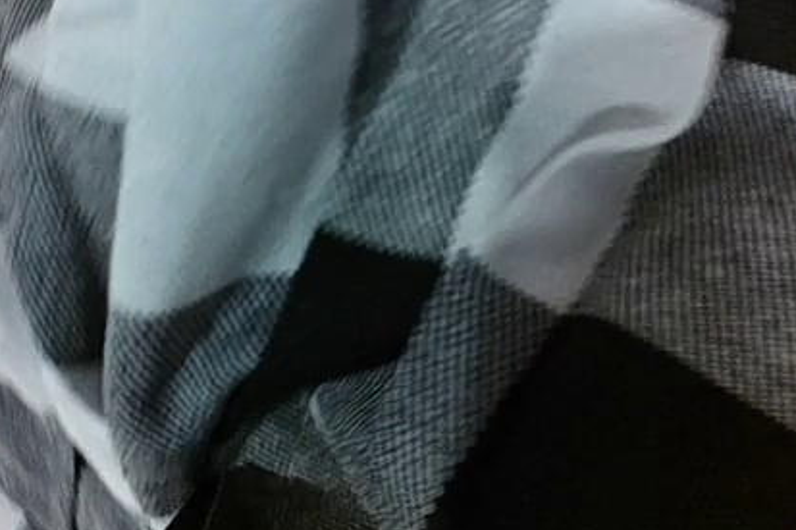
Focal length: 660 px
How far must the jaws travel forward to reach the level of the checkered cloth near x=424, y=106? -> Close to 6mm.
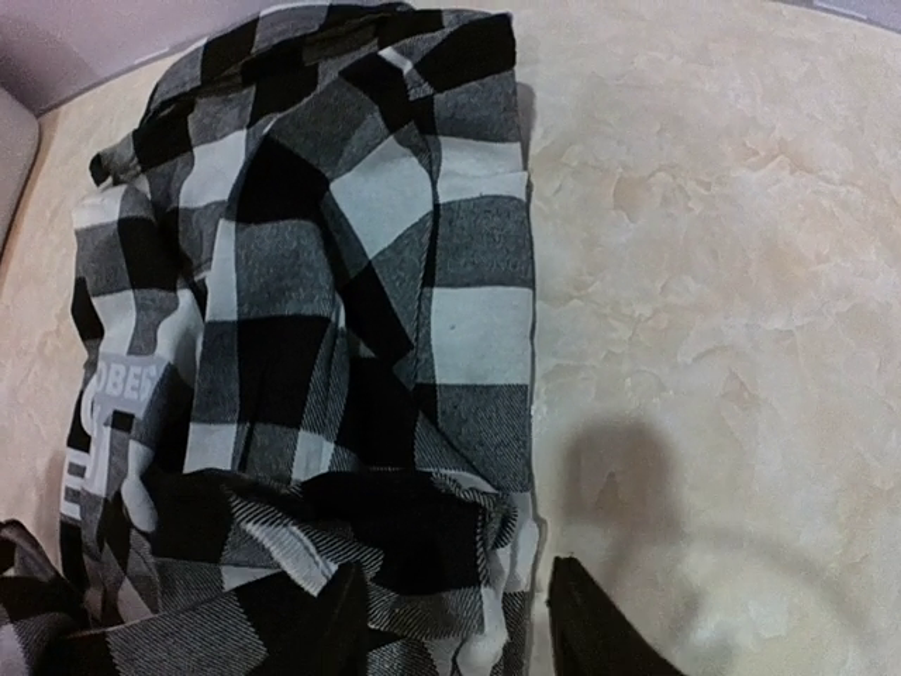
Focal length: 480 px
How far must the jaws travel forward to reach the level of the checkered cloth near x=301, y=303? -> Close to 89mm.
